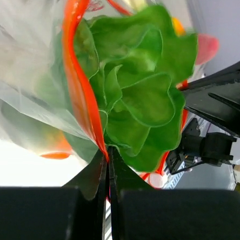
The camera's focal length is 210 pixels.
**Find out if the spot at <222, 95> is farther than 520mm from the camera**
no

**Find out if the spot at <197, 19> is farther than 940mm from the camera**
no

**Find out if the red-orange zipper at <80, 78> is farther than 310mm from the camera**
no

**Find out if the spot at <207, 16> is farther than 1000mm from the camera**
no

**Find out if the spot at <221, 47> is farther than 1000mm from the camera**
no

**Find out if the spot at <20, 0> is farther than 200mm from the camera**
yes

